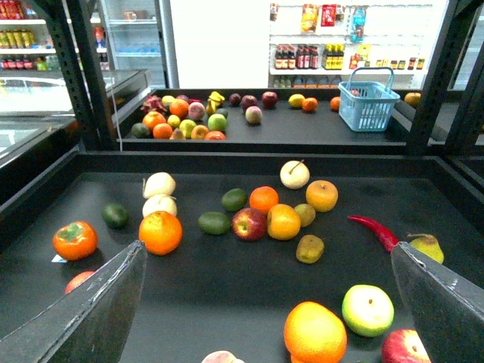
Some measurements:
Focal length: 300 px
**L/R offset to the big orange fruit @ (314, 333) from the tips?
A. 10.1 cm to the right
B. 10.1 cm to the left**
A. 10.1 cm to the right

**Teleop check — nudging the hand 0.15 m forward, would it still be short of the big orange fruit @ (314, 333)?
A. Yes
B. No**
A. Yes

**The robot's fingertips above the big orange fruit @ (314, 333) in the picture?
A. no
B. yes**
B. yes

